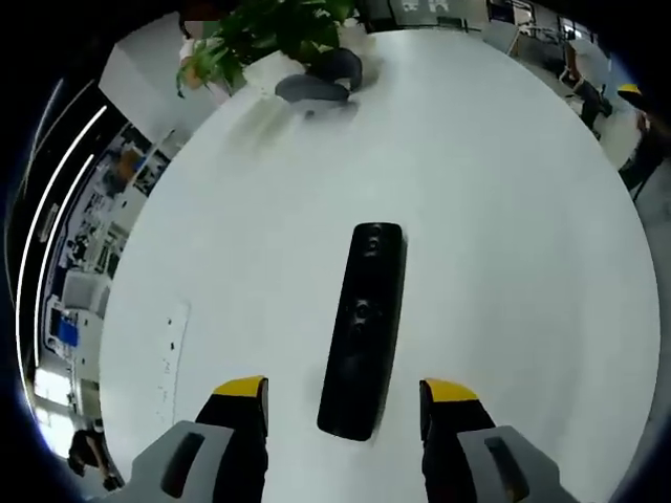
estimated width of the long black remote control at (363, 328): 0.041 metres
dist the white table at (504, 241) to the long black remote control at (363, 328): 0.125 metres
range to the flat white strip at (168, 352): 0.200 metres
